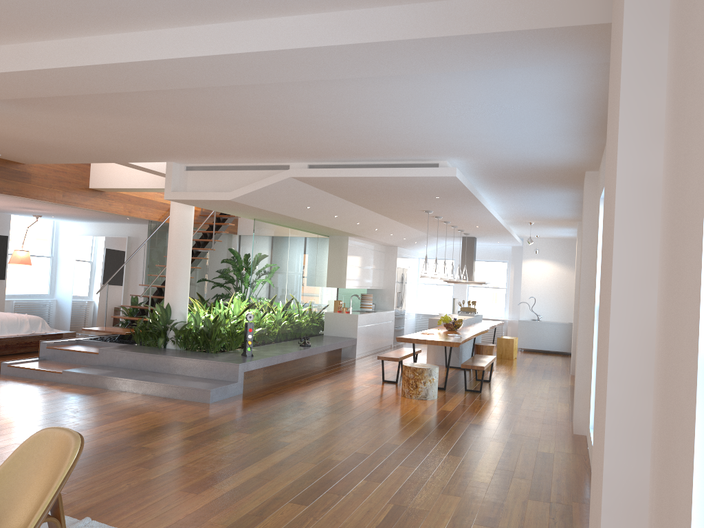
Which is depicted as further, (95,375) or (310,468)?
(95,375)

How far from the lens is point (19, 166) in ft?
25.6

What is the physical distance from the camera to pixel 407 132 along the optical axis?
16.7 feet

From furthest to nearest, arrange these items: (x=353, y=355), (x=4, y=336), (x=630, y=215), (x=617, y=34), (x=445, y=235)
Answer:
(x=445, y=235)
(x=353, y=355)
(x=4, y=336)
(x=617, y=34)
(x=630, y=215)

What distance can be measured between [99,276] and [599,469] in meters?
12.3

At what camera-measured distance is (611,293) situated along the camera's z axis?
1.83m

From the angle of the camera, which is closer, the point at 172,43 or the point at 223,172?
the point at 172,43

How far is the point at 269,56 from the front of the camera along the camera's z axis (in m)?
3.28

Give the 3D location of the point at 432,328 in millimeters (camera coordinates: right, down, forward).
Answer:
(1345, 1091, 10238)

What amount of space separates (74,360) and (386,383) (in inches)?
167

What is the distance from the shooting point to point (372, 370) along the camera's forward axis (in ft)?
32.3

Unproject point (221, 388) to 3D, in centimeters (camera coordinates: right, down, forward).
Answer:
(-149, 141, 692)

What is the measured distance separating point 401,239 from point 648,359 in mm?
11138

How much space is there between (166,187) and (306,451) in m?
3.68

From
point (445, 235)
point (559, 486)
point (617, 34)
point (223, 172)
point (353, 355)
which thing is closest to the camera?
point (617, 34)

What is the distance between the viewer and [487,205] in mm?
8317

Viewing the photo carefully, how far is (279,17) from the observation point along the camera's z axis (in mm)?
3191

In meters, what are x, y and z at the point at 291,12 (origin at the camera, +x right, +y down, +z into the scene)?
(-0.31, -1.29, 3.12)

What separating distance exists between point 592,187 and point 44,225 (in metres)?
11.2

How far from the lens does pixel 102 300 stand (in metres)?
12.6

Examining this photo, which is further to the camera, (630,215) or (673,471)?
(630,215)

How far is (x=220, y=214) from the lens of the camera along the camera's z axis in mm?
11639

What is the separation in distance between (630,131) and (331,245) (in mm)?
9863
